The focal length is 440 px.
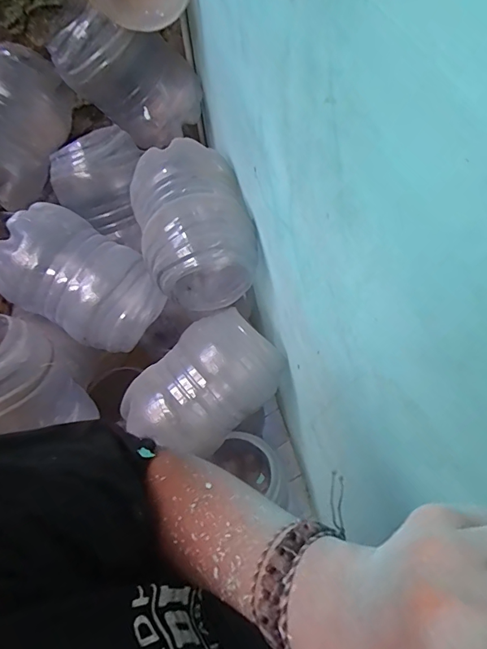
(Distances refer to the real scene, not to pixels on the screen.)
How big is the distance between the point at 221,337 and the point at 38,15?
0.929m

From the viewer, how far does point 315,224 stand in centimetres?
52.2

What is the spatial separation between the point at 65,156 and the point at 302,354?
2.342ft

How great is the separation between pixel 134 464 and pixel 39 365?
59.2 cm

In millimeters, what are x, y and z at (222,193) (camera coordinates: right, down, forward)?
(-44, -281, 938)

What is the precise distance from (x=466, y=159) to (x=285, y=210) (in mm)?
426

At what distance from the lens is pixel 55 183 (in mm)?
1067

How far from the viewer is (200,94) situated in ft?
3.903

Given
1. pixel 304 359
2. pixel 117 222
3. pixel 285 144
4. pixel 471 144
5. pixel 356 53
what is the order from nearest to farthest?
1. pixel 471 144
2. pixel 356 53
3. pixel 285 144
4. pixel 304 359
5. pixel 117 222

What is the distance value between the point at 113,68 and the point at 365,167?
0.906 meters

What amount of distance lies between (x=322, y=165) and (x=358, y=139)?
9.1 centimetres

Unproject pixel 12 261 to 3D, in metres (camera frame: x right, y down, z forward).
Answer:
(-0.480, -0.131, 0.910)

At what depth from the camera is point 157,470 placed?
30.4 centimetres

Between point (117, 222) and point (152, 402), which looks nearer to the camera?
point (152, 402)

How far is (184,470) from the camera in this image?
30.0 centimetres

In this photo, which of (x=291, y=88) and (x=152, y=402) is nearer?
(x=291, y=88)

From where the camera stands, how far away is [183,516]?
272mm

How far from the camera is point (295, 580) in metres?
0.200

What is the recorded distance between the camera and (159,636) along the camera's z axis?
0.737 feet

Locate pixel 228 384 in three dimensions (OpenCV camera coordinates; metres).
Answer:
(-0.037, 0.148, 1.074)

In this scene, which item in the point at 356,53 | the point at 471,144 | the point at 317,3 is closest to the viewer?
the point at 471,144

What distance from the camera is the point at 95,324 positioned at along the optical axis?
937 mm
